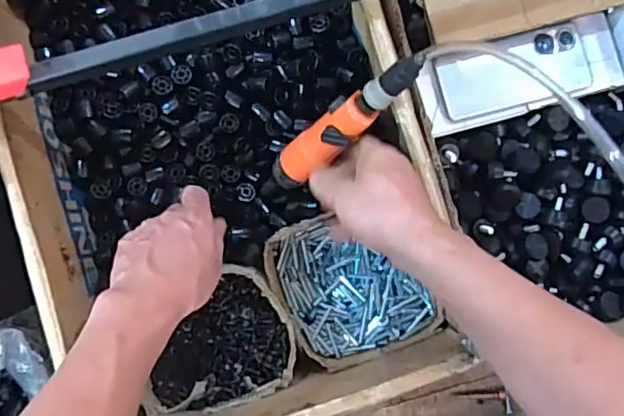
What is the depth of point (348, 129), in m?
0.517
